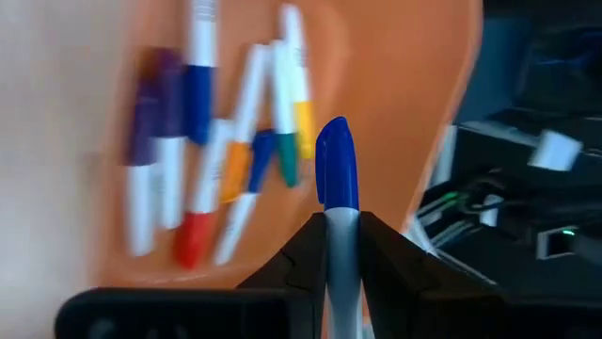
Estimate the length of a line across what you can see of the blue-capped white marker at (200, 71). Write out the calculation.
True span ≈ 1.3 cm
Opposite edges: (186, 71), (215, 72)
Span in pixels = sqrt((215 - 186)^2 + (72 - 71)^2) = 29 px
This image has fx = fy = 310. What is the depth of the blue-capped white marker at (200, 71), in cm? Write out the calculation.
Depth = focal length * true span / span in pixels = 310 * 1.3 / 29 = 13.9 cm
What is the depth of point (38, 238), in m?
0.13
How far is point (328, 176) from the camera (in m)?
0.10
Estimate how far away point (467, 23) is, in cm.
13.9
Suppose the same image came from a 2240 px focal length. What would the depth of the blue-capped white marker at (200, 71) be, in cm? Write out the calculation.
Depth = focal length * true span / span in pixels = 2240 * 1.3 / 29 = 100.4 cm
